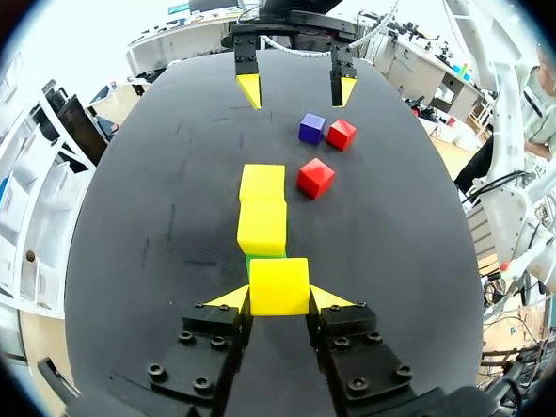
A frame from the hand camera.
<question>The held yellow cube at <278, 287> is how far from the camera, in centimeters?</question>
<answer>9.8</answer>
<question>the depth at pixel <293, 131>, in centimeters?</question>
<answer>29.3</answer>
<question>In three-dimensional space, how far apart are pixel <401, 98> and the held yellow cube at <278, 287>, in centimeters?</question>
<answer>54.6</answer>
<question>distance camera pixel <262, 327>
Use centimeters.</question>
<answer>17.0</answer>
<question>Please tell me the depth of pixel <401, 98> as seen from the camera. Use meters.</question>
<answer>0.387</answer>
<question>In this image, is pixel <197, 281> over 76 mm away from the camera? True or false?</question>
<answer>True</answer>
